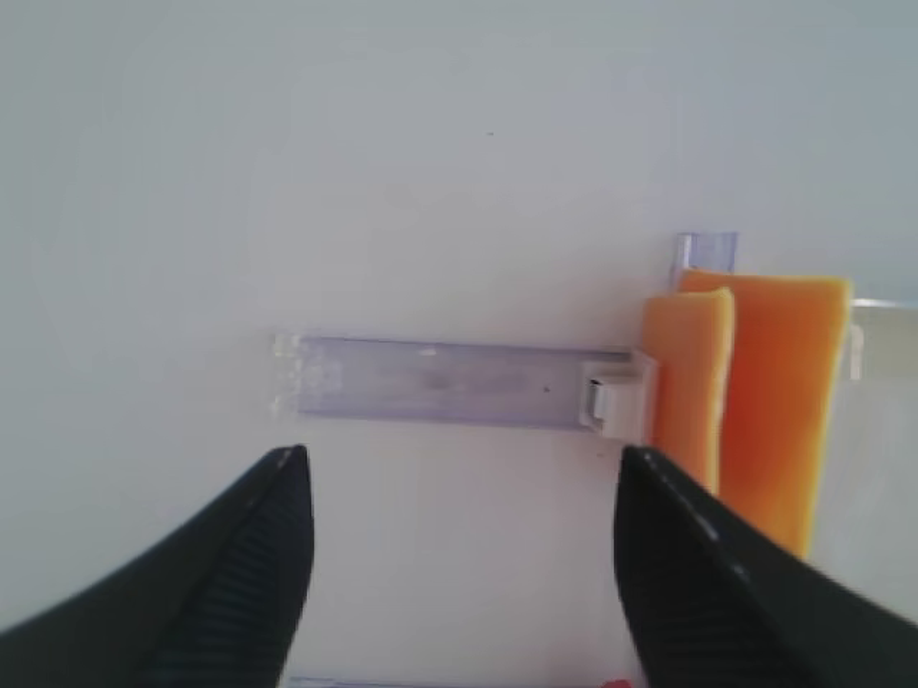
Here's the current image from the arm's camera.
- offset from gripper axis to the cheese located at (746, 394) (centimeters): right 9.0 and down 3.5
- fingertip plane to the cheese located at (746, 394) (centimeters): 9.5
